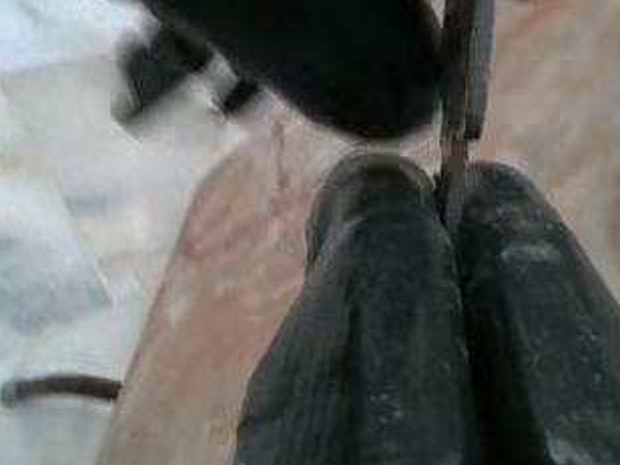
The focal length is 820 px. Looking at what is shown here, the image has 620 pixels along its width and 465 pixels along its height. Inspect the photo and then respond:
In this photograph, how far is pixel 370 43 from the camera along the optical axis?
0.09 m

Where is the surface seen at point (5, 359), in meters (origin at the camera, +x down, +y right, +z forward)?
(0.133, -0.323, 0.892)

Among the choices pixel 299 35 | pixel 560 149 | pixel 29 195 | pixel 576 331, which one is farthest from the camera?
pixel 29 195

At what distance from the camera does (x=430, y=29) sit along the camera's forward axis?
0.306 feet

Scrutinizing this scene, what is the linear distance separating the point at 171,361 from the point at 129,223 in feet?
1.42

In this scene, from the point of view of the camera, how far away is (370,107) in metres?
0.09

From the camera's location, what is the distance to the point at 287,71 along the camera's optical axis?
3.43 inches

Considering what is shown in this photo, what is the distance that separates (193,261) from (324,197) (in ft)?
2.07

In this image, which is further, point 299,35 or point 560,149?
point 560,149

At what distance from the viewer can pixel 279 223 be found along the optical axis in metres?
0.62

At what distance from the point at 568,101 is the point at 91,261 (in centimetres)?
71.6

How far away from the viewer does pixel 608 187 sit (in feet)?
1.15

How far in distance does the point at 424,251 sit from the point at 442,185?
2.2 cm

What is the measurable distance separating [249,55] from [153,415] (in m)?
0.56

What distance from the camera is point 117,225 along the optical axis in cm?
103.1

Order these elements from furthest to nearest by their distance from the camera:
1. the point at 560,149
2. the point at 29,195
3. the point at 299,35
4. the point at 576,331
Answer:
the point at 29,195
the point at 560,149
the point at 299,35
the point at 576,331

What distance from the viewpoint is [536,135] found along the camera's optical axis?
1.351ft

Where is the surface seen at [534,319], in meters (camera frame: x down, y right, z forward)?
(0.007, 0.018, 0.062)

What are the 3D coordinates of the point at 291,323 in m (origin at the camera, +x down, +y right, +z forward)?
(0.008, -0.002, 0.076)

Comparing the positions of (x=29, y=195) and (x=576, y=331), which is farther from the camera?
(x=29, y=195)

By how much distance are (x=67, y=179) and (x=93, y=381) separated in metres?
0.31

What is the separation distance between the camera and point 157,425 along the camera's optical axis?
596mm
